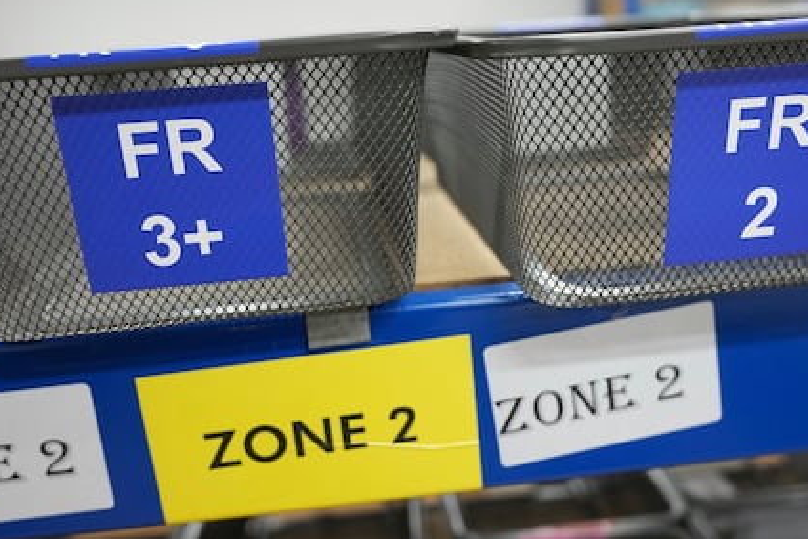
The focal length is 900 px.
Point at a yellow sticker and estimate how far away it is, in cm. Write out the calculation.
Location: (312, 429)
Endpoints: (151, 448), (472, 413)
Apparent size = √((472 − 151)² + (448 − 413)²) = 323 px
Physical size ≈ 14.7 cm
Distance = focal length × physical size / apparent size = 900 × 14.7 / 323 = 41.0 cm
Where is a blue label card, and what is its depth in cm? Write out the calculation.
Location: (174, 186)
Endpoints: (58, 138), (283, 230)
Apparent size = √((283 − 58)² + (230 − 138)²) = 243 px
Physical size ≈ 9.2 cm
Distance = focal length × physical size / apparent size = 900 × 9.2 / 243 = 34.1 cm
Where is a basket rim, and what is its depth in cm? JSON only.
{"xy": [136, 58], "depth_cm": 31.3}
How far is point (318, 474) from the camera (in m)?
0.417
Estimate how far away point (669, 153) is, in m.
0.351
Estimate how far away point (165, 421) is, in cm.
40.5
